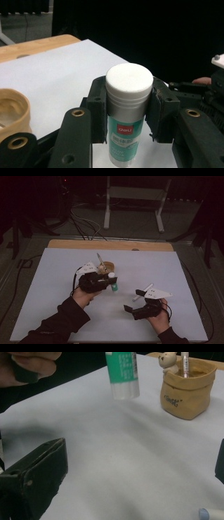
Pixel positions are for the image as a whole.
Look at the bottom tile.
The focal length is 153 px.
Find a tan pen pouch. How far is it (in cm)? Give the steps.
Location: (187, 388)
Opposite edges: (162, 383), (210, 393)
Apparent size = sqrt((210 - 162)^2 + (393 - 383)^2) = 49 px
Actual size ≈ 7.7 cm
Distance = focal length * actual size / apparent size = 153 * 7.7 / 49 = 24.0 cm
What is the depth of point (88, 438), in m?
0.275
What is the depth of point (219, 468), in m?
0.087
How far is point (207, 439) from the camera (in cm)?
22.5
